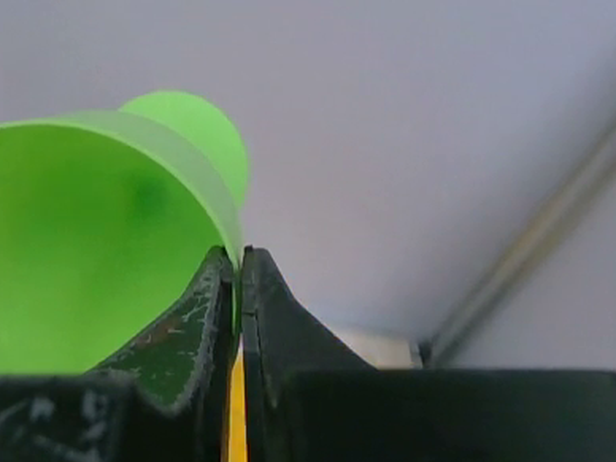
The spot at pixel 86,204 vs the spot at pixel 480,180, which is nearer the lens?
the spot at pixel 86,204
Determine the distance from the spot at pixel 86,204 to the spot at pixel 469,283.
roughly 612 millimeters
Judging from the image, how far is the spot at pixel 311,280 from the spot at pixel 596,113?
roughly 345 millimeters
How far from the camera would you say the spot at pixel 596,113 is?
roughly 596 millimeters
